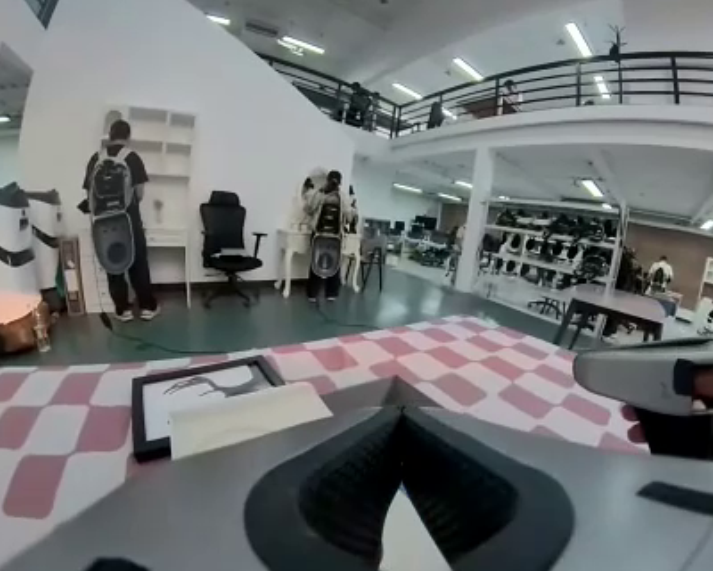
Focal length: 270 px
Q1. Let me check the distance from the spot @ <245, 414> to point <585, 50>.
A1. 591cm

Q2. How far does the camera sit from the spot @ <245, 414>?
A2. 23cm

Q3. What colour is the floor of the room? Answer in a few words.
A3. Dark green

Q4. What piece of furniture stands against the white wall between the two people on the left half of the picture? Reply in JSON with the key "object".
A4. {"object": "office chair"}

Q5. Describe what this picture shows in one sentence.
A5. A gripper's-eye view over a checkered tabletop with a black picture frame on it, in a large workspace where people wearing backpack-like gear stand at furniture along a white wall, with a railed upper level above.

